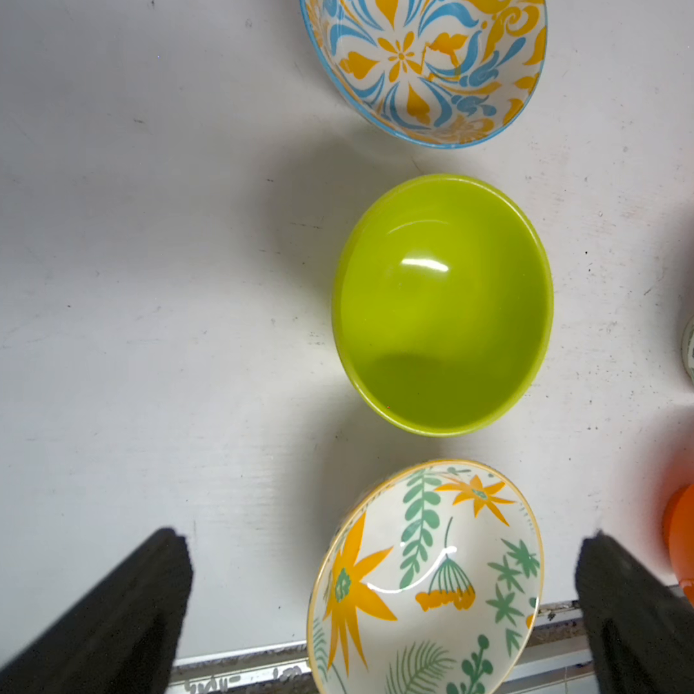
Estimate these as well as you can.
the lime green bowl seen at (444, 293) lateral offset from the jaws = Right 3 cm.
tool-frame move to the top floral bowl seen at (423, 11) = Right 2 cm, then up 12 cm, then forward 22 cm.
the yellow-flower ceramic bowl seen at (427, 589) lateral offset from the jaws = Right 2 cm.
